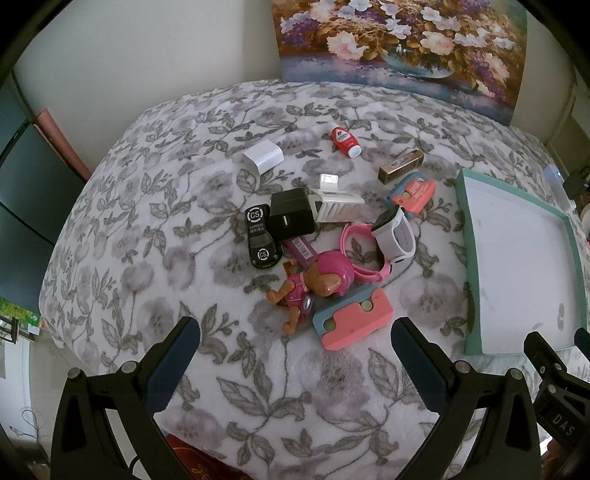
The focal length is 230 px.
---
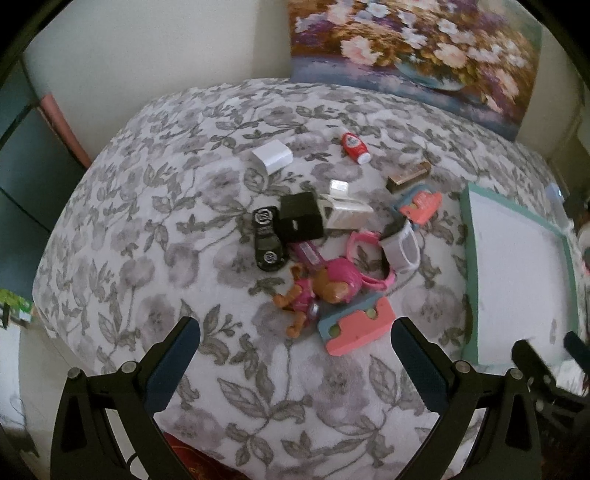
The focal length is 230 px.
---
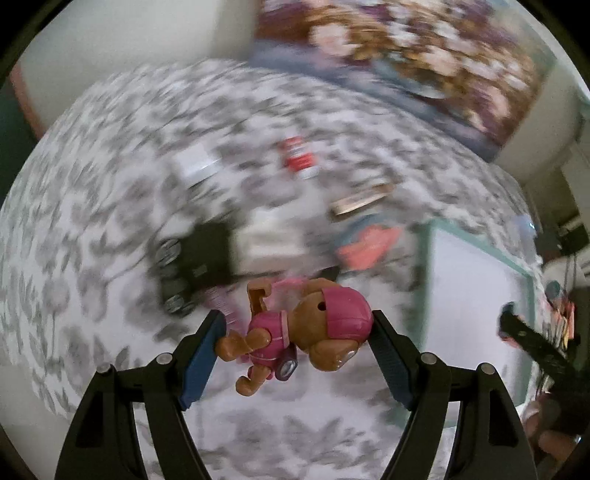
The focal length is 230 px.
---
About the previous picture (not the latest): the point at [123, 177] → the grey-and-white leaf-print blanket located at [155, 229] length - 0.200 metres
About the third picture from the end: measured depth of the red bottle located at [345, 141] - 0.281 metres
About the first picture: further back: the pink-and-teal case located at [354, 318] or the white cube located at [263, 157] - The white cube
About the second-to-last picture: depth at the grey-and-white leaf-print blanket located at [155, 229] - 0.275 metres
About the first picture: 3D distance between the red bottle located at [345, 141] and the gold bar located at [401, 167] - 0.085 metres
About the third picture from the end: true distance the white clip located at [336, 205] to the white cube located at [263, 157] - 0.129 metres
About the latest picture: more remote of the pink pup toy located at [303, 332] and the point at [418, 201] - The point at [418, 201]
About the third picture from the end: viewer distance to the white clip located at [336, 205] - 0.218 metres
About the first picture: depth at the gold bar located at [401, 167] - 0.251 metres
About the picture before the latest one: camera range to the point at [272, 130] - 0.339 metres
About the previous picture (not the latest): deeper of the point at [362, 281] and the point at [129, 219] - The point at [129, 219]
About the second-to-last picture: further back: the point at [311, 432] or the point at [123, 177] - The point at [123, 177]
